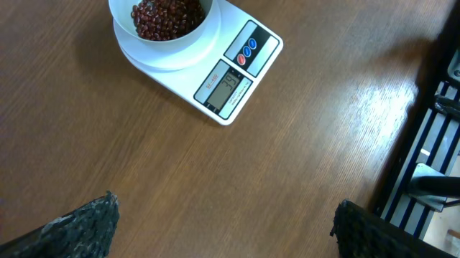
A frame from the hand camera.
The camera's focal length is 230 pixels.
| end effector tip to the scale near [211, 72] distance | 25.0 cm |
| end effector tip to the white bowl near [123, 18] distance | 28.1 cm |
